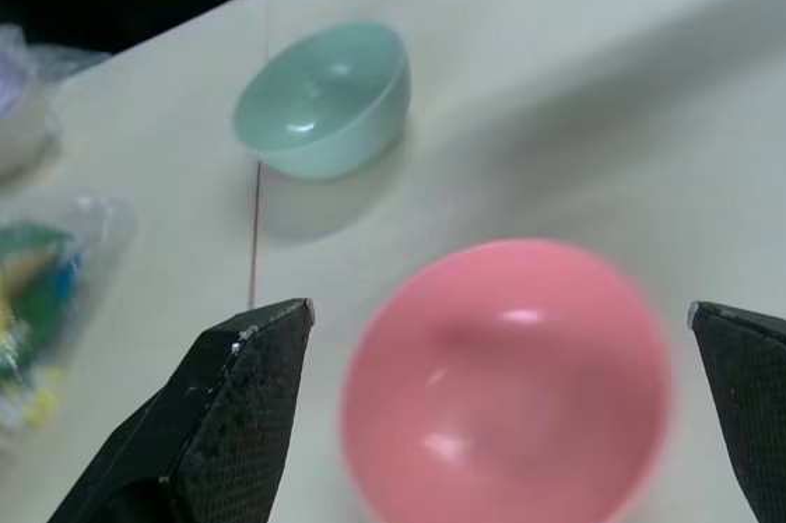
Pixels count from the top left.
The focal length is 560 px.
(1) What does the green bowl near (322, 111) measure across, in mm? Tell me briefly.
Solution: The width of the green bowl near (322, 111) is 113 millimetres.
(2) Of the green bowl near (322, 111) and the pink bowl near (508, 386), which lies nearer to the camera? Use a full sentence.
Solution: Comparing the green bowl near (322, 111) and the pink bowl near (508, 386), the smaller distance from the camera belongs to the pink bowl.
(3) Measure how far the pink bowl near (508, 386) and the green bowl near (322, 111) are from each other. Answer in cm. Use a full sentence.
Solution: As the crow flies, the pink bowl near (508, 386) to the green bowl near (322, 111) is 24.1 centimetres.
